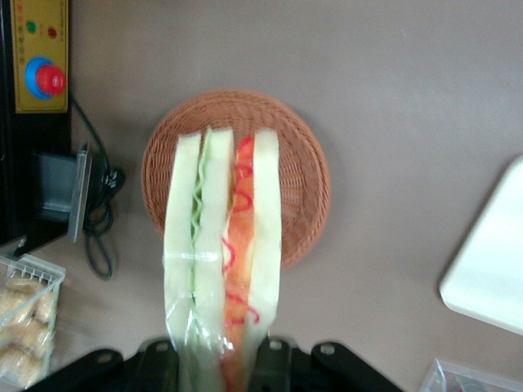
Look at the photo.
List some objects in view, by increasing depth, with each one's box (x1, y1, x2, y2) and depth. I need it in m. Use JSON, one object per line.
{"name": "black yellow control box", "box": [10, 0, 69, 114], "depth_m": 0.437}
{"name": "brown wicker basket", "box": [142, 90, 331, 270], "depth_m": 0.486}
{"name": "white plastic tray", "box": [440, 158, 523, 335], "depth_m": 0.500}
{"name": "clear plastic container", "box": [0, 255, 65, 390], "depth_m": 0.605}

